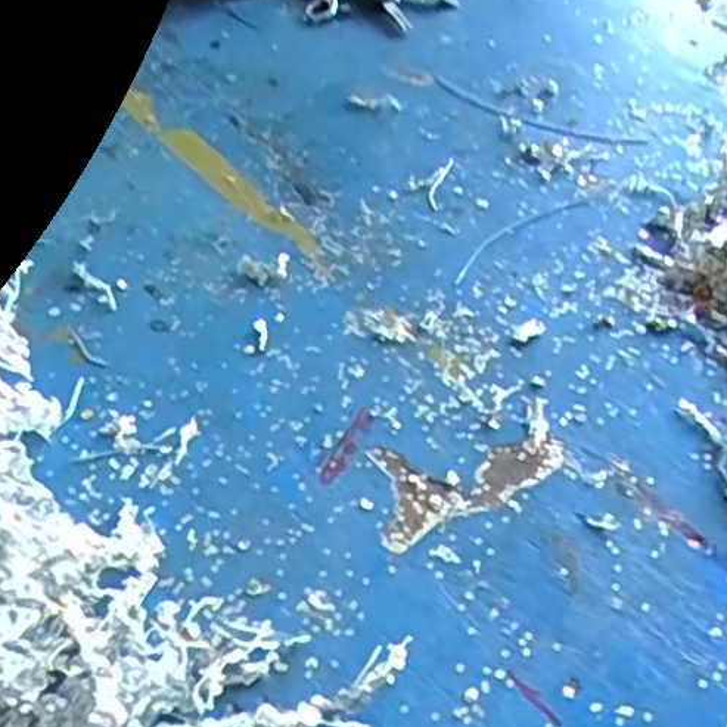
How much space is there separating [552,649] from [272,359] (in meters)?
0.19

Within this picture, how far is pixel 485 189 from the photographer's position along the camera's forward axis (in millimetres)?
510

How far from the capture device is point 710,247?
449 mm

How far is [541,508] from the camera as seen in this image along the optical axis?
1.218 feet

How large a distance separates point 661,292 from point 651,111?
0.17 metres

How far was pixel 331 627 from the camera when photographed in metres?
0.34

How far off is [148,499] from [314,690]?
0.11 metres

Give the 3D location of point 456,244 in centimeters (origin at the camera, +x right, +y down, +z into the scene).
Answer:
(5.0, -6.4, 48.2)

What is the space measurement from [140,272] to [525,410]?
0.727 ft

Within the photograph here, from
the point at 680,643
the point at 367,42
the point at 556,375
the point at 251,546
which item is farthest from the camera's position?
the point at 367,42

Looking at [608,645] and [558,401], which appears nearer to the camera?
[608,645]

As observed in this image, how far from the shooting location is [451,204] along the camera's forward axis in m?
0.50

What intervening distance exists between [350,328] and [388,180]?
0.12m

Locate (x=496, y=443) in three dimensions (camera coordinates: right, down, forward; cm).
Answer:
(5.8, 3.5, 39.3)

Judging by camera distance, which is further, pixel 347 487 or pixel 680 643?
pixel 347 487

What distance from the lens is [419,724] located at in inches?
12.48

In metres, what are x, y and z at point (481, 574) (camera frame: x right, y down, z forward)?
(0.046, 0.083, 0.353)

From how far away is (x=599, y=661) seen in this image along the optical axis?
0.33 meters

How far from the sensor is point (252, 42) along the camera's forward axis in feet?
2.08

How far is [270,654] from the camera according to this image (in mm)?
337

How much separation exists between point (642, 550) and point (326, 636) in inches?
5.02

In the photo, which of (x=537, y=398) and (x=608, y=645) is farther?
(x=537, y=398)

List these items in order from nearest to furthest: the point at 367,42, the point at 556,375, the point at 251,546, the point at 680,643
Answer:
1. the point at 680,643
2. the point at 251,546
3. the point at 556,375
4. the point at 367,42
